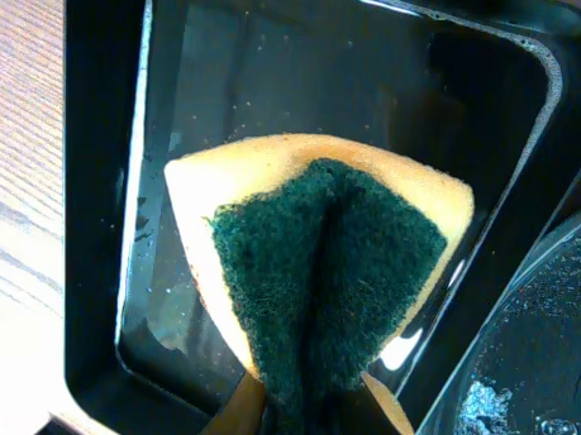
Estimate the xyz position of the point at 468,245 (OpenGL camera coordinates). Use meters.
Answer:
(0.077, -0.012, -0.175)

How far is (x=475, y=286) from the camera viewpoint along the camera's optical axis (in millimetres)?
175

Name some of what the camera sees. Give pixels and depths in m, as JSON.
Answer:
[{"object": "rectangular tray", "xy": [100, 182], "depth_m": 0.222}, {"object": "folded yellow-and-green sponge", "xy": [323, 266], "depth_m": 0.073}]

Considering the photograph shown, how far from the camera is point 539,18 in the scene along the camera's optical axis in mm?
137

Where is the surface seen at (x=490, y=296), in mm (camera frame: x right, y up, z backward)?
(81, -32, -163)

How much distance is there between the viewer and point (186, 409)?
10.99 inches

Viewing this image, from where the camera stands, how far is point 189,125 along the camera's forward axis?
0.678ft

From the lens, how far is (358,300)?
2.73 inches

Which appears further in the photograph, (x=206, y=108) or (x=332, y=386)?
(x=206, y=108)

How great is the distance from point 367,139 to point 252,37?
0.067 metres

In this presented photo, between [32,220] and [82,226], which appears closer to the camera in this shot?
[82,226]

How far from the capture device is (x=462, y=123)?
159 mm

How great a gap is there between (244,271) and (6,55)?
248 millimetres

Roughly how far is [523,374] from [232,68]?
0.630 ft

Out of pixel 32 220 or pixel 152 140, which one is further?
pixel 32 220

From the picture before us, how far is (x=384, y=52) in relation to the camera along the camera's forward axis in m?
0.161

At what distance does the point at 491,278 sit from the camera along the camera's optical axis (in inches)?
6.52

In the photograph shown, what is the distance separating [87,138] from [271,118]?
0.093 meters
